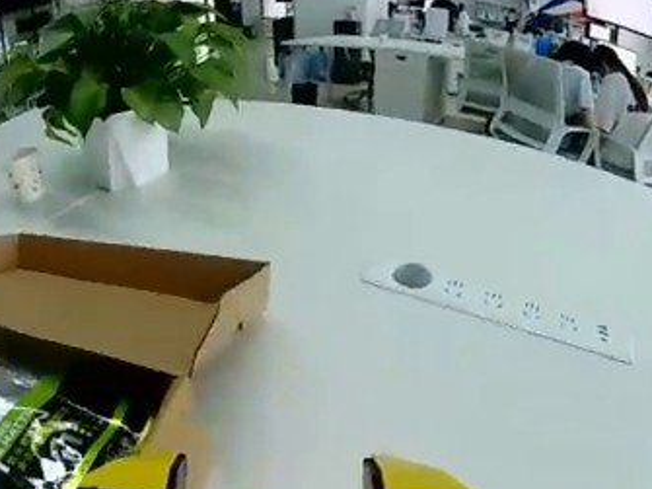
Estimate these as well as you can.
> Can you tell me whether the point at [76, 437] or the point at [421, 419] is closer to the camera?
the point at [76, 437]
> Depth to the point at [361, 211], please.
approx. 52.8 centimetres
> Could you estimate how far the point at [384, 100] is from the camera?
approx. 297.3 centimetres
